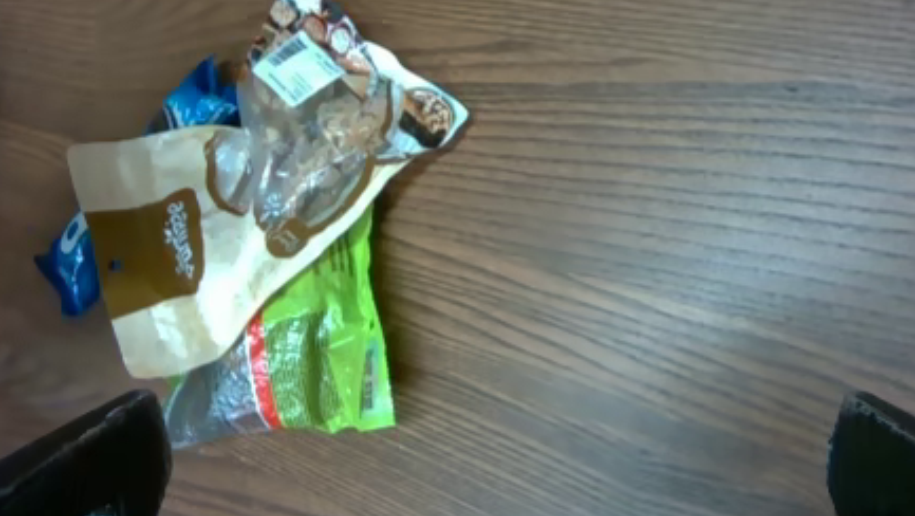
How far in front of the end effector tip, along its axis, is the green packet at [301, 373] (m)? 0.222 meters ahead.
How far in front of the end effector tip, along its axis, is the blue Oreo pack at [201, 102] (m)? 0.341 meters ahead.
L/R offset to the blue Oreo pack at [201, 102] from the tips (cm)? Just about 18.8 centimeters to the left.
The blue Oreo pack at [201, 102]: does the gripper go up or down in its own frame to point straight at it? It's down.
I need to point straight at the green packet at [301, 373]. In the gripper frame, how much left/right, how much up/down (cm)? Shift 10.7 centimeters to the left and 18.1 centimeters down.
